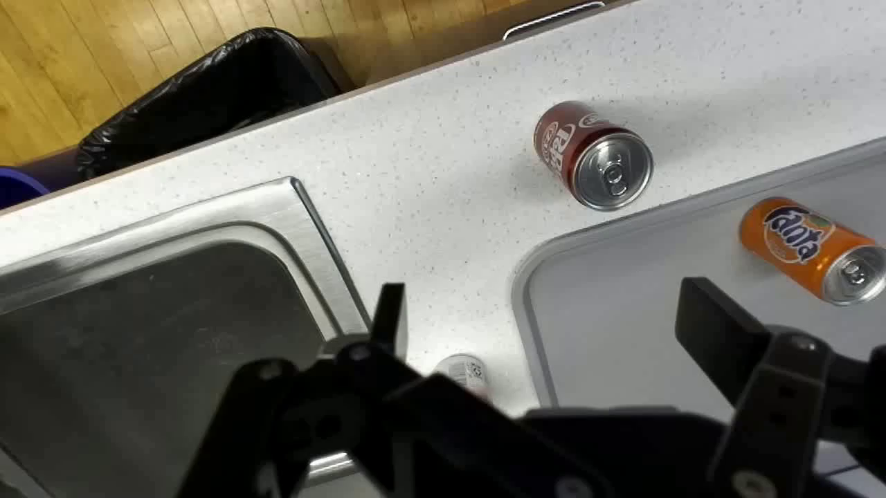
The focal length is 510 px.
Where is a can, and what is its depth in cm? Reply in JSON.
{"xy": [832, 258], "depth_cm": 39.2}
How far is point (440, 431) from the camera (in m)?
0.09
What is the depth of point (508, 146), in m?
0.43
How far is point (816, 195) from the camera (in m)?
0.47
